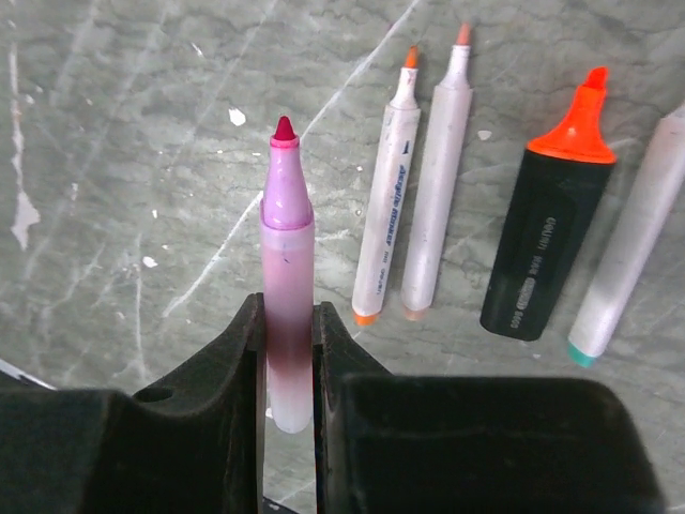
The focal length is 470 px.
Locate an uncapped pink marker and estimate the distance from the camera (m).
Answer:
(287, 221), 0.115 m

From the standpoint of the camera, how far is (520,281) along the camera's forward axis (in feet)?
0.572

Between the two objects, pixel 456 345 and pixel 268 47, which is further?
pixel 456 345

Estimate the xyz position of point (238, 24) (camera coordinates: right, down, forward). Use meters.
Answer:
(-0.040, -0.089, 0.174)

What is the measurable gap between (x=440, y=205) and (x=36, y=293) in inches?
9.71

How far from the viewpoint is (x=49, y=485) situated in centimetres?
2.9

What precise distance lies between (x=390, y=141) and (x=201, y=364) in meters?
0.109

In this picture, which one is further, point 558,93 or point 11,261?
point 11,261

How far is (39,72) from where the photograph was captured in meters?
0.206

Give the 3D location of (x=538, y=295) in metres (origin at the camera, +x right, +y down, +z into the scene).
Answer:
(0.072, 0.014, 0.175)

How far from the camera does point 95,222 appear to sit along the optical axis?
235 mm

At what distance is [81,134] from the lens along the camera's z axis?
0.214 metres

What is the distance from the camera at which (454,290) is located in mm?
197

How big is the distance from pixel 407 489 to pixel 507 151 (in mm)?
158

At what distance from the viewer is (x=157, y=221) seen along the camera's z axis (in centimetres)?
22.4

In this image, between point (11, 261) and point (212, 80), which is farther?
point (11, 261)

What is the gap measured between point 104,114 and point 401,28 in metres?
0.139

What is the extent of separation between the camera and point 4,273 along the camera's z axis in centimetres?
27.3
